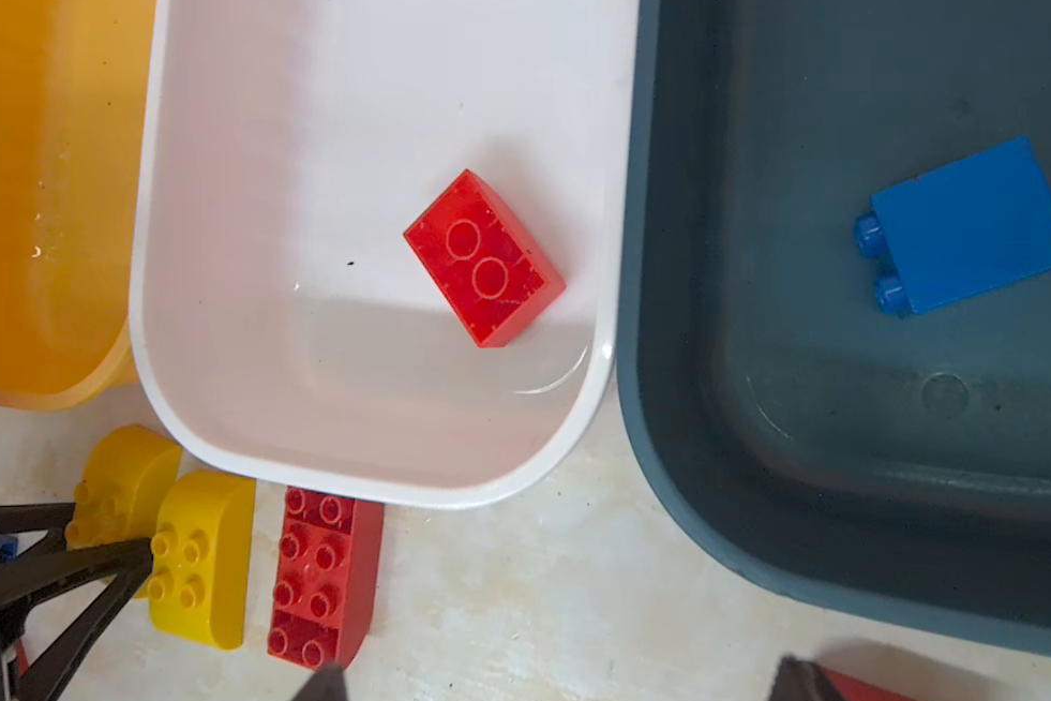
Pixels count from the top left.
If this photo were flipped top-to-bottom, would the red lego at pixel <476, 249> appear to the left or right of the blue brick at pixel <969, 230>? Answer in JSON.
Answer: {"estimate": "left"}
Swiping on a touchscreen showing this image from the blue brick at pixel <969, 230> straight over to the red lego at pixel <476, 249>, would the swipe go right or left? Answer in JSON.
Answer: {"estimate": "left"}
